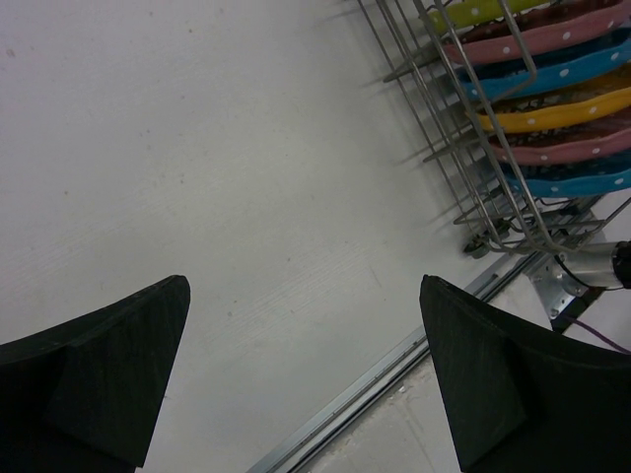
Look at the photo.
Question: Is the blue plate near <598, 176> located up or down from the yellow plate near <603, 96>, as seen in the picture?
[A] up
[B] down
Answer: [B]

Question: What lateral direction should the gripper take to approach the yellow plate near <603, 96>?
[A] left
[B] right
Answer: [B]

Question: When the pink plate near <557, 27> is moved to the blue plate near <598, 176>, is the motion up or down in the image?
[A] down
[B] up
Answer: [A]

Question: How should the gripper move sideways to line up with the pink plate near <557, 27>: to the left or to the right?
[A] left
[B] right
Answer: [B]

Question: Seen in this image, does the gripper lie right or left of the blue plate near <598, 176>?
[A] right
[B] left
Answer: [B]

